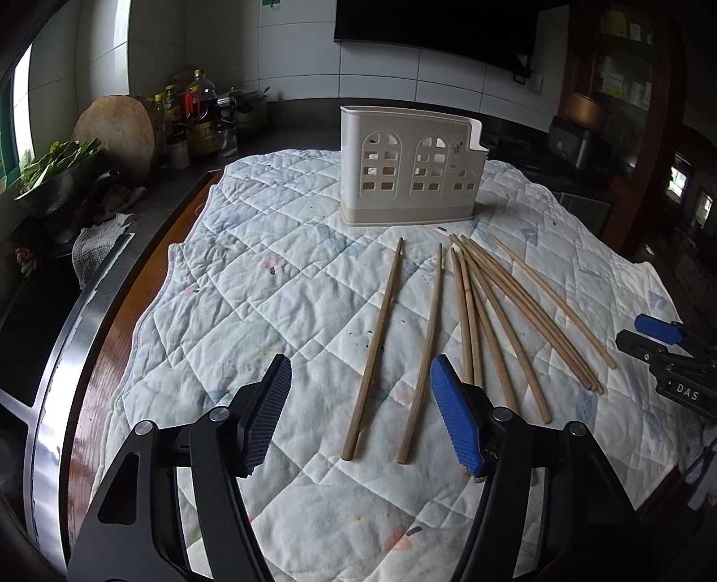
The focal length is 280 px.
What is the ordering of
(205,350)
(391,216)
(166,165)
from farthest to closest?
(166,165) > (391,216) > (205,350)

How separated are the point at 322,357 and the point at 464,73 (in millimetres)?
1304

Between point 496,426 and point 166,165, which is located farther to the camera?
point 166,165

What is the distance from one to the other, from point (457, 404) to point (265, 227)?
12.50 inches

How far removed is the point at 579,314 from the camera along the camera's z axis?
0.24m

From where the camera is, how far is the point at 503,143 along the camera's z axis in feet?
2.76

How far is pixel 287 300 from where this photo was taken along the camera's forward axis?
0.792 feet

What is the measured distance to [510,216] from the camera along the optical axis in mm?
399

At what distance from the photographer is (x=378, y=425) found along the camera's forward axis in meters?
0.16

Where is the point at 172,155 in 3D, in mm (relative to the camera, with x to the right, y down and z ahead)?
(-525, -373, 569)

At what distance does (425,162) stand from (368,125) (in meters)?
0.08

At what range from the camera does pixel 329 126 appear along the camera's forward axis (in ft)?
3.16

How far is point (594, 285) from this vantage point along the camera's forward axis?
0.28 metres

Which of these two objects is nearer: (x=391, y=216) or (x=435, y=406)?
(x=435, y=406)

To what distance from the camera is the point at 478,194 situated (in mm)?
452

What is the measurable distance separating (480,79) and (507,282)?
3.938 ft

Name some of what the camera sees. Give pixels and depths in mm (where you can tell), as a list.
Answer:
- quilted cloth [268, 314]: 230 mm
- round bench [96, 372]

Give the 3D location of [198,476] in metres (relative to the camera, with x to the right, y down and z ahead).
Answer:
(-0.038, 0.044, 0.045)
